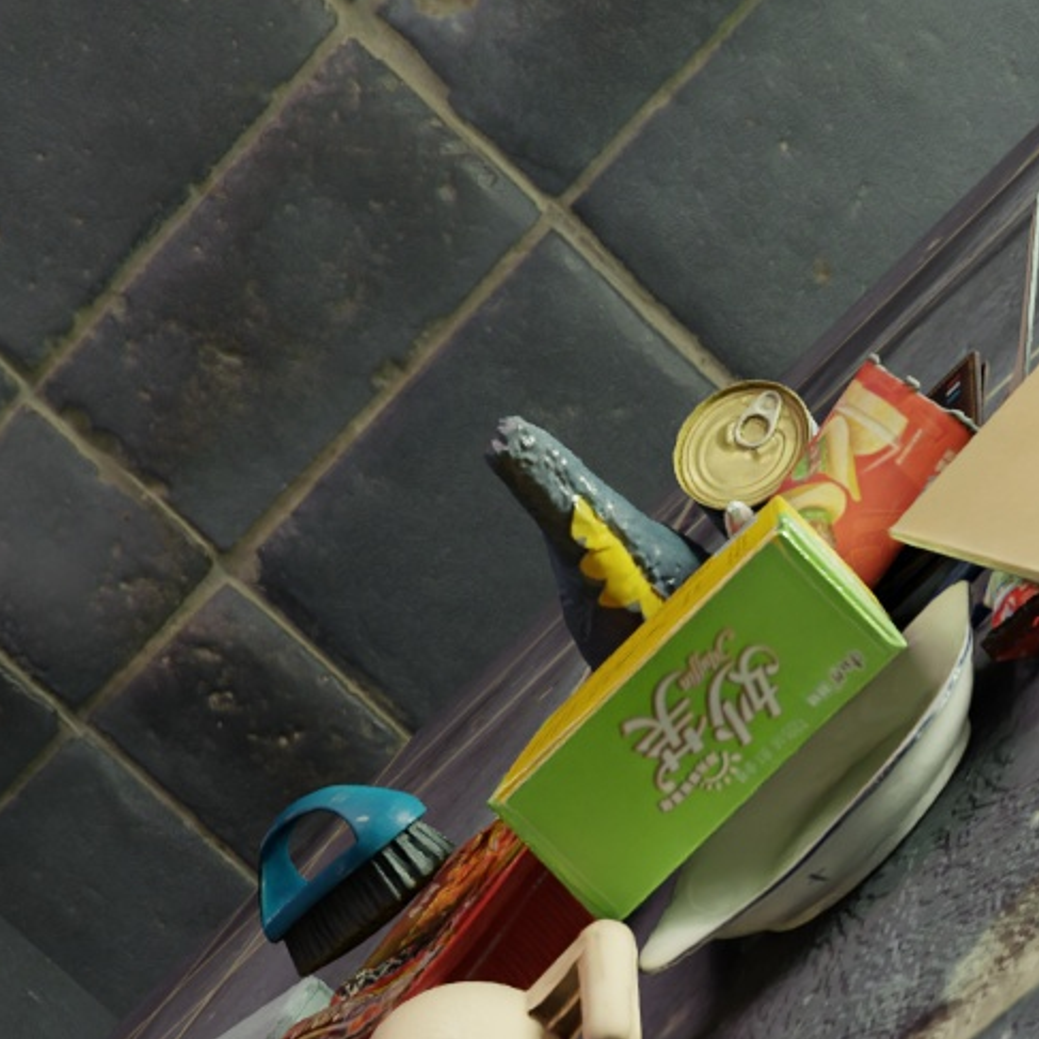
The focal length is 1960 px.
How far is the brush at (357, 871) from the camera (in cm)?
93.9
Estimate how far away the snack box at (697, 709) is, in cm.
81.8
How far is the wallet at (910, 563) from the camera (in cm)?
100.7
